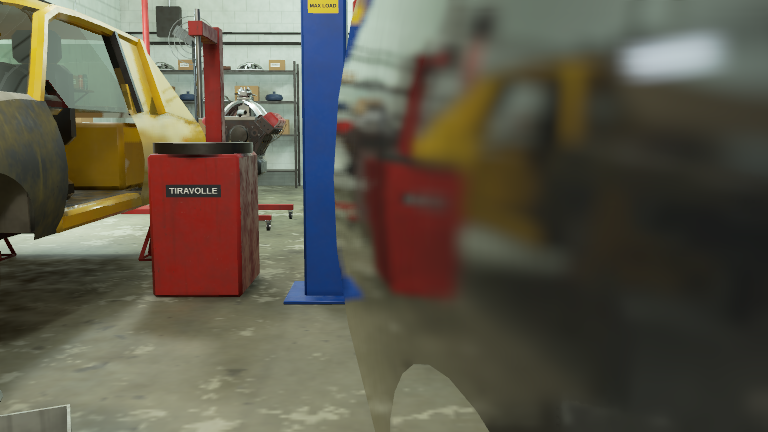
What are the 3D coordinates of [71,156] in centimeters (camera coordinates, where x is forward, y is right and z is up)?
(417.3, -197.2, 37.5)

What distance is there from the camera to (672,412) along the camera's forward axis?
127mm

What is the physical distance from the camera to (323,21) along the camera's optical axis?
3.48 metres

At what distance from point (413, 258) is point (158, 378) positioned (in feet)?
7.58

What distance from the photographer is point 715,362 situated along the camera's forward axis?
4.51 inches

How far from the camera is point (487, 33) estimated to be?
272 millimetres

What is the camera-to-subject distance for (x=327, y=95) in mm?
3531

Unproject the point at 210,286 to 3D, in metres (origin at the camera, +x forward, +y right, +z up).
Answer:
(3.679, -0.965, -0.392)

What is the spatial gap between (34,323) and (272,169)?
8319 millimetres

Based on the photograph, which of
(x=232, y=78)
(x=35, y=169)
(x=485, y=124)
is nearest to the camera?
(x=485, y=124)

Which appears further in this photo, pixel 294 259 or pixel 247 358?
pixel 294 259

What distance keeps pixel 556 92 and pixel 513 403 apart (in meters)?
0.10

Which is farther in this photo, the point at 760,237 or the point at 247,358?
the point at 247,358

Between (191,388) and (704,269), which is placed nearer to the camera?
(704,269)

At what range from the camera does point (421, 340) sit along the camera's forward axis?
0.39 m

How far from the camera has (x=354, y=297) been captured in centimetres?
95.2

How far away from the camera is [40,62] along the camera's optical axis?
9.626 ft

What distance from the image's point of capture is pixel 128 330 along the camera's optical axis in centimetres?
308.2

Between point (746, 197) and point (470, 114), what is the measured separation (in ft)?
0.61

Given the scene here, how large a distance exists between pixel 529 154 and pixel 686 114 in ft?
0.28

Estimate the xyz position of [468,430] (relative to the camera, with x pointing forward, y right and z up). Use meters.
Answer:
(2.046, 0.261, -0.664)

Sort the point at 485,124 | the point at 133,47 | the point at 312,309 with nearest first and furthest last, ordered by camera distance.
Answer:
the point at 485,124 < the point at 312,309 < the point at 133,47

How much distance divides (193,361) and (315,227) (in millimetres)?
1156
